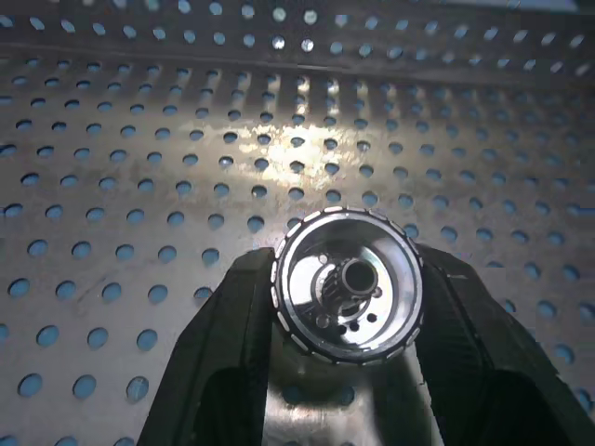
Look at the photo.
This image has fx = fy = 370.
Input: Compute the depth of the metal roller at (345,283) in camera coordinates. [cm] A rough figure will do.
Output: 8
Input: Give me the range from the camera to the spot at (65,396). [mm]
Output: 106
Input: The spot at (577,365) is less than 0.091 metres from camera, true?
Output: No.
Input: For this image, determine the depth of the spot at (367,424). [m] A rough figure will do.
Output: 0.10
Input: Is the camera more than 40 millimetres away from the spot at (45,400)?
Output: Yes.
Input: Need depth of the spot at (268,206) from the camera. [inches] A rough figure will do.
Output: 6
